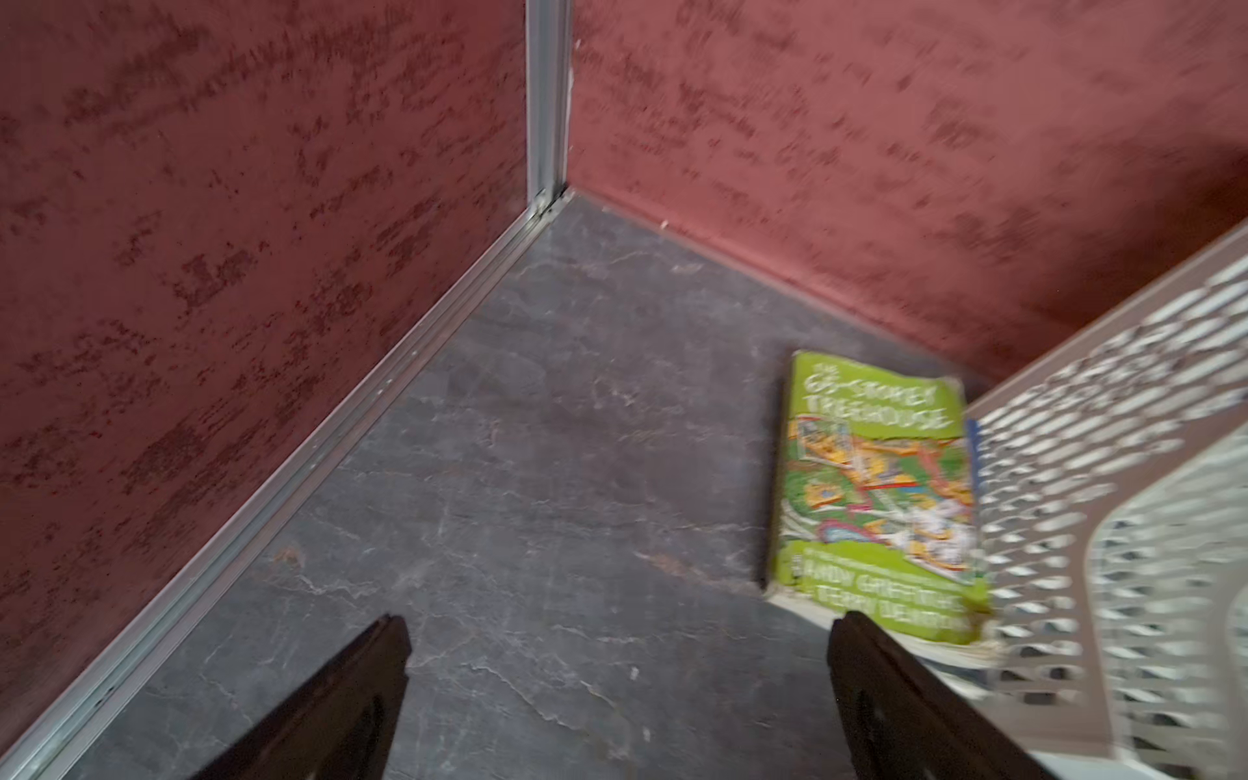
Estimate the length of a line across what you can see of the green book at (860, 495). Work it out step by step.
True size ~ 13.5 cm
Opposite edges: (776, 484), (974, 510)
Size in the image = sqrt((974 - 776)**2 + (510 - 484)**2) = 200 px
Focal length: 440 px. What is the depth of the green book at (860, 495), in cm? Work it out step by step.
Depth = focal length * true size / size in the image = 440 * 13.5 / 200 = 29.7 cm
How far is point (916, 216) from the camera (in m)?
0.40
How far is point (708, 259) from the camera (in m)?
0.47
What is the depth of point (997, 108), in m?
0.33
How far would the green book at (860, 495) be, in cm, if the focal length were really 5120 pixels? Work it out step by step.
Depth = focal length * true size / size in the image = 5120 * 13.5 / 200 = 345.6 cm
